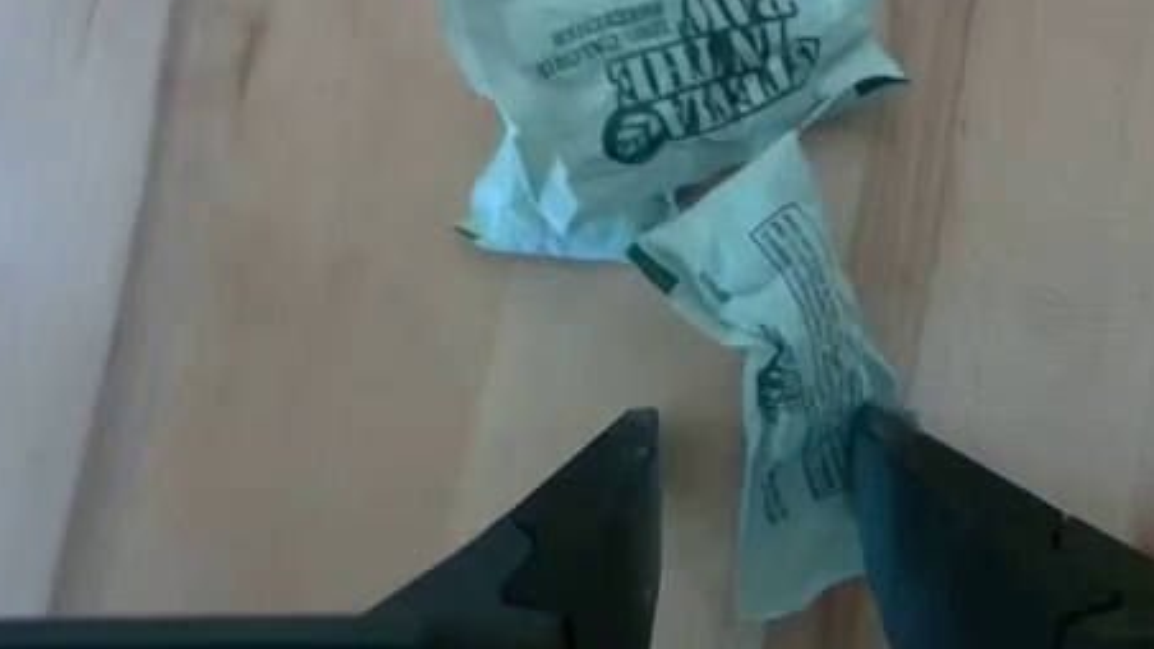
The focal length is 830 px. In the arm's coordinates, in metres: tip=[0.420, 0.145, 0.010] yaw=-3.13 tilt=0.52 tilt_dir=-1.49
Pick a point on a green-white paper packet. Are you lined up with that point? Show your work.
Green-white paper packet: pixel (739, 259)
Going straight down, the gripper lands at: (763, 445)
Error right in the image ≈ -0.003 m
Error up in the image ≈ 0.022 m
Image right, in the arm's axes = (cos(yaw), sin(yaw)) = (cos(-3.13), sin(-3.13)) = (-1.000, -0.012)
Image up, in the arm's axes = (-sin(yaw), cos(yaw)) = (0.012, -1.000)
Move = error right × image right + error up × image up = -0.003 × (-1.000, -0.012) + 0.022 × (0.012, -1.000) = (0.003, -0.022) m
New position = tip + move = (0.420, 0.145) + (0.003, -0.022) = (0.423, 0.123) m
Length of the move = √(0.003² + (-0.022)²) = 0.022 m
Lined up (within 0.02 m)? 0.022 ≥ 0.02, so no
